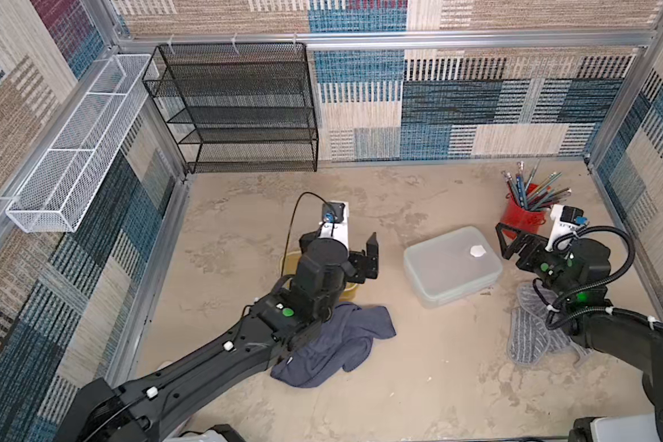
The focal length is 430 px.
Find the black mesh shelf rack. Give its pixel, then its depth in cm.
(222, 107), 111.3 cm
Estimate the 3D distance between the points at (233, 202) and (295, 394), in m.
0.545
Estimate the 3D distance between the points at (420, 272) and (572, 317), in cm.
32.3
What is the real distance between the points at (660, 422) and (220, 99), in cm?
107.6
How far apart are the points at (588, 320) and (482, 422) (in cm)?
30.3
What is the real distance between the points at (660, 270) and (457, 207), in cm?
48.8
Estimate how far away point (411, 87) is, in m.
1.089
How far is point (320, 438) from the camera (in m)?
0.790
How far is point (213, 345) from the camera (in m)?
0.518
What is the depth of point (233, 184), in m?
1.195
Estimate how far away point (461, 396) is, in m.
0.834
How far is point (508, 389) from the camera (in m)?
0.847
